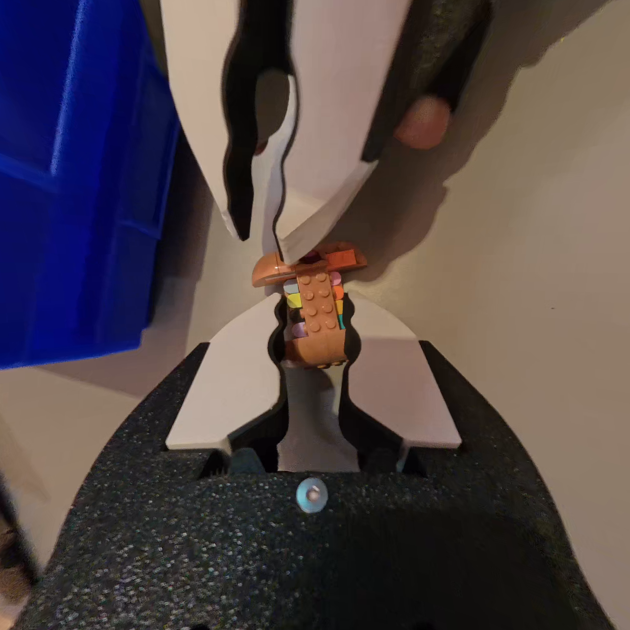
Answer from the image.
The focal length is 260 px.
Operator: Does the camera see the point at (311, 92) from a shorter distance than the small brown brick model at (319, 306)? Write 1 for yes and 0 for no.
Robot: 1
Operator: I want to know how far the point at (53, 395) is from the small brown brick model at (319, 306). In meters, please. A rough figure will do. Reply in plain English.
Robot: Straight-line distance, the point at (53, 395) to the small brown brick model at (319, 306): 0.20 m.
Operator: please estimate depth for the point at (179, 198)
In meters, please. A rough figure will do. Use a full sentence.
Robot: Relative to the camera, the point at (179, 198) sits at a depth of 0.17 m.
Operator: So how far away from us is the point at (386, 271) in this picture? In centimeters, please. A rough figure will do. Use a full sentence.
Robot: The z-distance from the camera to the point at (386, 271) is 15 cm.
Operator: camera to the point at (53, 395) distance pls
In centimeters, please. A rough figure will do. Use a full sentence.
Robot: The distance between the lens and the point at (53, 395) is 18 cm.
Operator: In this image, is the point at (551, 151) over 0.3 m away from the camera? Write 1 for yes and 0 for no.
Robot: 0
